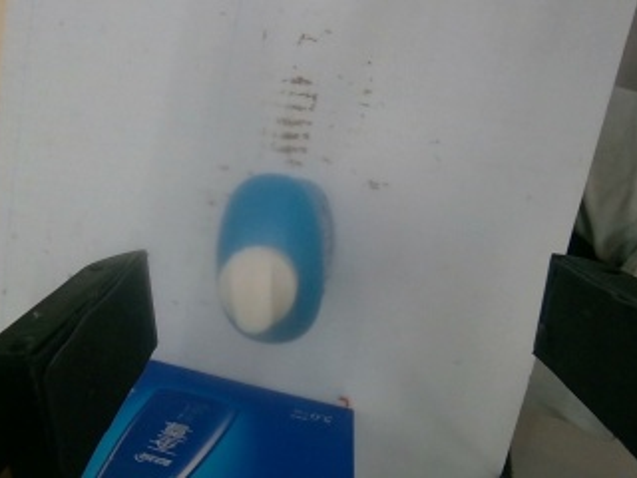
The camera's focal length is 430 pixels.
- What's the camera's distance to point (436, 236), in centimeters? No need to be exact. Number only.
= 36
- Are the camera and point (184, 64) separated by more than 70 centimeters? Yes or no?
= No.
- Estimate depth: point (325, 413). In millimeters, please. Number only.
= 362
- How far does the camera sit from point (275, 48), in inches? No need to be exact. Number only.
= 14
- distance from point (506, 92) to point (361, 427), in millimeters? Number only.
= 303
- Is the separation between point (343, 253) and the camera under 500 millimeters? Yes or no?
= Yes.
